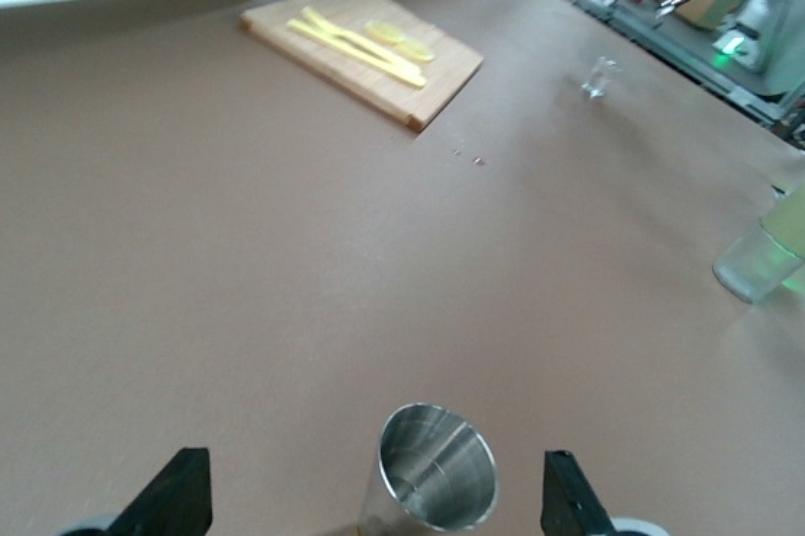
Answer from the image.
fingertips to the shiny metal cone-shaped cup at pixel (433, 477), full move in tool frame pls 1.8 cm to the right / 4.1 cm down / 7.0 cm forward
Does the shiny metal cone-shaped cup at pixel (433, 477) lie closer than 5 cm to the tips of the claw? nope
